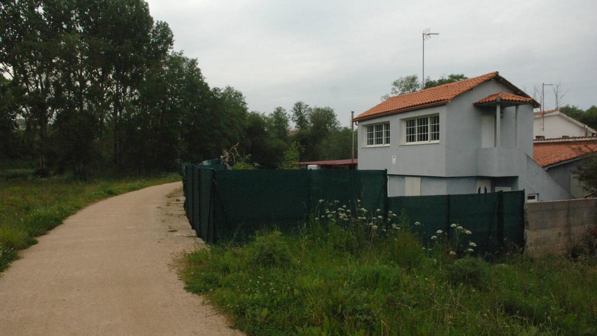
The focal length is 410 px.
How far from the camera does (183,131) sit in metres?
48.6

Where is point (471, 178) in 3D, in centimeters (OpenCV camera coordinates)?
(811, 49, 1911)

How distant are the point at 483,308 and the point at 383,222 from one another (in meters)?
3.85

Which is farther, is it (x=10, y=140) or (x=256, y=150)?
(x=256, y=150)

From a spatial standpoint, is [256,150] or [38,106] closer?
[38,106]

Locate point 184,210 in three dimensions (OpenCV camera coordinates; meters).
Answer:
(-4.00, 1.49, 14.35)

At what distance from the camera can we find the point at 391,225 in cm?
847

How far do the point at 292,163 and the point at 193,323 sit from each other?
14827mm

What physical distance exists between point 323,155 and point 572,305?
67932 mm

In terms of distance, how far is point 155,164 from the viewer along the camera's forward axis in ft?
156

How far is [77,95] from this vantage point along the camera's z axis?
37750mm

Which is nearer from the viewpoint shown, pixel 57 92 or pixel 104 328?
pixel 104 328

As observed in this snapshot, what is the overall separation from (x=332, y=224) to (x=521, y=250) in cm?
592

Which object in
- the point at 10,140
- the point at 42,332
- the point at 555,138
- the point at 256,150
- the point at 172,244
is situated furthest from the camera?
the point at 256,150

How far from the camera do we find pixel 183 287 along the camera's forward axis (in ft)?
19.4

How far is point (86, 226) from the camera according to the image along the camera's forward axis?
36.2ft

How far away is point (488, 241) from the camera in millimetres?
10164

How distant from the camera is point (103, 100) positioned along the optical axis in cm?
3962

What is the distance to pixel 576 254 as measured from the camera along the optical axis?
39.5 feet

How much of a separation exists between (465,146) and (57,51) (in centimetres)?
3422

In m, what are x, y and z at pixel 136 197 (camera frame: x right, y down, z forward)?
(-7.85, 1.42, 19.70)

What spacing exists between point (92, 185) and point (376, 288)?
86.9ft

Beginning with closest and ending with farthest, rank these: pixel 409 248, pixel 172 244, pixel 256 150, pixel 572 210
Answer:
1. pixel 409 248
2. pixel 172 244
3. pixel 572 210
4. pixel 256 150
